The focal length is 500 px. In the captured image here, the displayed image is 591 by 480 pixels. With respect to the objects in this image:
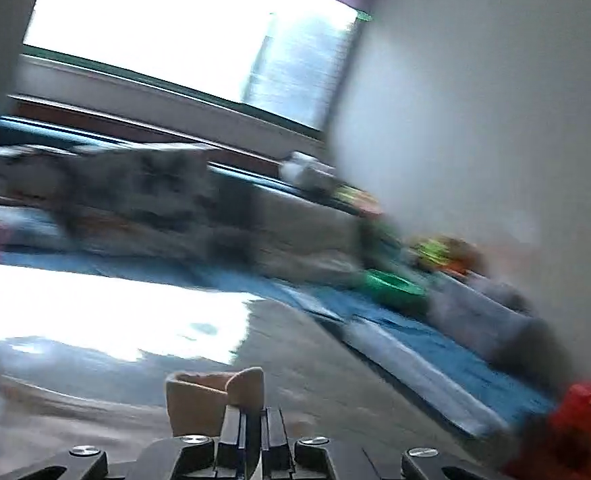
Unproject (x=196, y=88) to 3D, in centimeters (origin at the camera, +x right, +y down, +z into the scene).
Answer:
(-58.5, -93.4, 293.4)

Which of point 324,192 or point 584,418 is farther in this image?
point 324,192

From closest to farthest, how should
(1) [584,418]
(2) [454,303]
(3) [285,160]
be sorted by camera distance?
1. (1) [584,418]
2. (2) [454,303]
3. (3) [285,160]

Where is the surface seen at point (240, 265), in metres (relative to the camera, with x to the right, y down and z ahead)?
(-0.241, 0.114, 2.202)

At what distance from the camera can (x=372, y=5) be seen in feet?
10.776

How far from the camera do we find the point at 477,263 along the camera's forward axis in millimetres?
2396

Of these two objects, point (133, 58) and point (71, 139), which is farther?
point (133, 58)

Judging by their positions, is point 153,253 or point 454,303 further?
point 454,303

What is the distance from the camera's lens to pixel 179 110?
2788 mm

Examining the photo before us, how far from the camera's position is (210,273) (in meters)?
1.978

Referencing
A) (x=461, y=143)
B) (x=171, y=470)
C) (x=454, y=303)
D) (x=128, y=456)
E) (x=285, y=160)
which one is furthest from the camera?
(x=285, y=160)

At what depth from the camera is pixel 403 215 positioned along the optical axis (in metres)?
2.835

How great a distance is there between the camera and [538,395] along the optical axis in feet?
5.841

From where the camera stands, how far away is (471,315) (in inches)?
81.73

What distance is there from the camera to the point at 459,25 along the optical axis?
8.740 feet

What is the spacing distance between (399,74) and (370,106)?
0.296 m

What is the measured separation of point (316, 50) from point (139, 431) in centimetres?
328.0

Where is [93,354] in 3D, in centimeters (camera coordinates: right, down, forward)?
(-20.2, 11.3, 46.4)

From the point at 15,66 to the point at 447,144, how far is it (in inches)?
85.34

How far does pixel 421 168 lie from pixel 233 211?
1.143 m

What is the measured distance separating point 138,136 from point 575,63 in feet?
7.126

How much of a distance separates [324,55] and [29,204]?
236.0 cm

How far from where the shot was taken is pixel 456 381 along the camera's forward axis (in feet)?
5.383
